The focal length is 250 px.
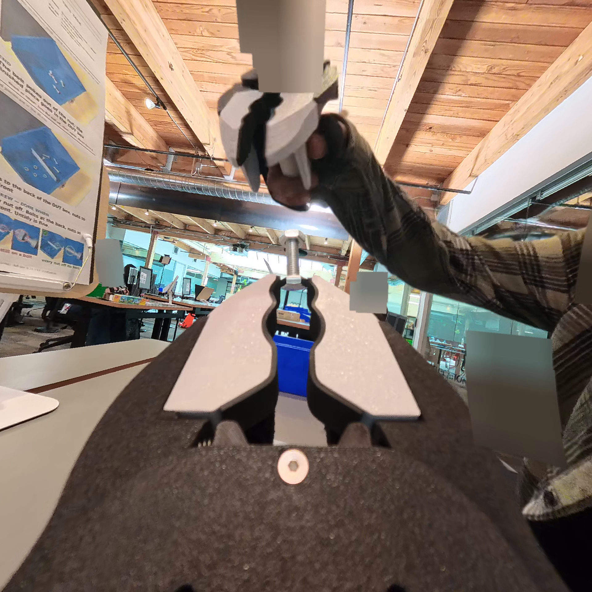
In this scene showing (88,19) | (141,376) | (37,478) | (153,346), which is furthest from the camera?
(153,346)

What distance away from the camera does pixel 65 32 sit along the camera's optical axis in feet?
1.127

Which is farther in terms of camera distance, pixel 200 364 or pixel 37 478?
pixel 37 478

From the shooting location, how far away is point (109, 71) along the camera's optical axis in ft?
10.243

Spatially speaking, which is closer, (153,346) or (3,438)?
(3,438)

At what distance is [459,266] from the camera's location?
1.180 ft

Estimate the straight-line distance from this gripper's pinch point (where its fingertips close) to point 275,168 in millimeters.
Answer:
149

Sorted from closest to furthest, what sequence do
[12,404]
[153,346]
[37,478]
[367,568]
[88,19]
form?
[367,568], [37,478], [12,404], [88,19], [153,346]

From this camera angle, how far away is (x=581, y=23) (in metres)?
1.869

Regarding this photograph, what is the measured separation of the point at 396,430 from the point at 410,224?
1.061 feet

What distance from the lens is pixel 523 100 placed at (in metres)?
2.450

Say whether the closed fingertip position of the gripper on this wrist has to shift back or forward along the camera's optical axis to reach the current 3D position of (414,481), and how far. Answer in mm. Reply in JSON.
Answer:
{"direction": "back", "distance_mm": 96}

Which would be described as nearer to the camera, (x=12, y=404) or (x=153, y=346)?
(x=12, y=404)

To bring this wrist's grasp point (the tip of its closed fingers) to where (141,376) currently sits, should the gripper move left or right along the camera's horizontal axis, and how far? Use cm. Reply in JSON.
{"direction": "left", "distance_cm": 4.3}

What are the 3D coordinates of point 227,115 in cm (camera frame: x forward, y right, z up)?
(16.8, -4.6, 12.2)

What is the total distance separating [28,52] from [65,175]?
131mm

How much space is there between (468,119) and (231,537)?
3955 millimetres

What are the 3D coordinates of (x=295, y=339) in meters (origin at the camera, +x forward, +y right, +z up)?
(0.730, -0.002, -0.129)

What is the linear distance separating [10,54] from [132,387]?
0.453 metres

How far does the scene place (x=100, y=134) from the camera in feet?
1.298

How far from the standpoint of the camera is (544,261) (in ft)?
1.091

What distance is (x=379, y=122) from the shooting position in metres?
3.063

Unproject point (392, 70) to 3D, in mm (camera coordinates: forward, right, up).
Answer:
(2448, 950, 2226)

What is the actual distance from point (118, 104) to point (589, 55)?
16.379 feet

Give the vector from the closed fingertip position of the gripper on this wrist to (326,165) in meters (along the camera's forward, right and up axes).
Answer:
(0.097, 0.031, 0.116)

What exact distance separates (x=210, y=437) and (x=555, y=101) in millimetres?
3514

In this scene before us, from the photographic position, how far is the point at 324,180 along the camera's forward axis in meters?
0.261
